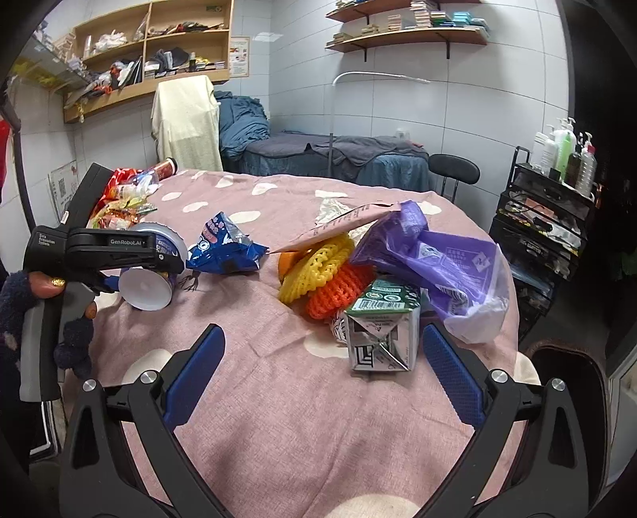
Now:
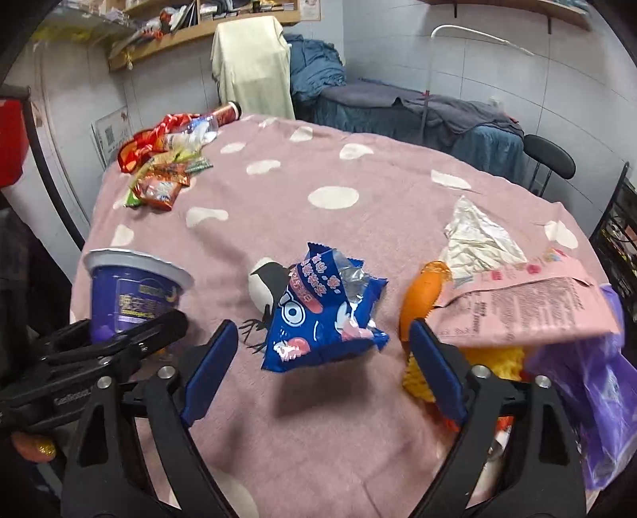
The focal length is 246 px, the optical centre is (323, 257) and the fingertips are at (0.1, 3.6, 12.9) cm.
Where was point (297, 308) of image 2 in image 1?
[205, 243]
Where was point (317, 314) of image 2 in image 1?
[214, 243]
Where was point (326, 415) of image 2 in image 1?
[226, 310]
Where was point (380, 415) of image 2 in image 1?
[258, 305]
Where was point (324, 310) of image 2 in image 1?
[217, 240]
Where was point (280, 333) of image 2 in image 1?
[197, 257]
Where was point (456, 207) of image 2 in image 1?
[322, 204]
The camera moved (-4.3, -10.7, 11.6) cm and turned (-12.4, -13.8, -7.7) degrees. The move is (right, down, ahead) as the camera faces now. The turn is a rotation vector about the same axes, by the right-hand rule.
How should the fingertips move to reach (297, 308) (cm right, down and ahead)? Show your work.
Same point in image 1: (205, 243)
Lens distortion: small
With the camera's turn undone = (205, 243) rotated by (12.4, 13.8, 7.7) degrees = (275, 180)
Disparity in y = 180 - 308 = -128 px
Pixels from centre = 180 - 257 = -77 px
Depth = (focal length * move down - pixels from centre * move ahead) / disparity = (246 * (-10.7) - (-77) * 11.6) / (-128) = (-2632.2 - (-893.2)) / (-128) = -1739 / (-128) = 13.6 cm
Right of the camera = (x - centre x) * depth / focal length = (297 - 323) * 13.6 / 246 = -1.4 cm
Down from the camera = (y - centre y) * depth / focal length = (308 - 257) * 13.6 / 246 = 2.8 cm
From the fingertips = (right, down, depth) - fingertips = (-1.4, 2.8, 13.6) - (0.1, 3.6, 12.9) = (-1.5, -0.8, 0.7) cm
Between the fingers? maybe
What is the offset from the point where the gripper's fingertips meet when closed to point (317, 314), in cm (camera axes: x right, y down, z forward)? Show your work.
Same point in image 1: (214, 243)
Lens distortion: small
With the camera's turn undone = (214, 243) rotated by (12.4, 13.8, 7.7) degrees = (283, 181)
Disparity in y = 181 - 314 = -133 px
Pixels from centre = 181 - 257 = -76 px
Depth = (focal length * move down - pixels from centre * move ahead) / disparity = (246 * (-10.7) - (-76) * 11.6) / (-133) = (-2632.2 - (-881.6)) / (-133) = -1750.6 / (-133) = 13.2 cm
Right of the camera = (x - centre x) * depth / focal length = (317 - 323) * 13.2 / 246 = -0.3 cm
Down from the camera = (y - centre y) * depth / focal length = (314 - 257) * 13.2 / 246 = 3.1 cm
From the fingertips = (right, down, depth) - fingertips = (-0.3, 3.1, 13.2) - (0.1, 3.6, 12.9) = (-0.4, -0.5, 0.3) cm
Between the fingers? yes
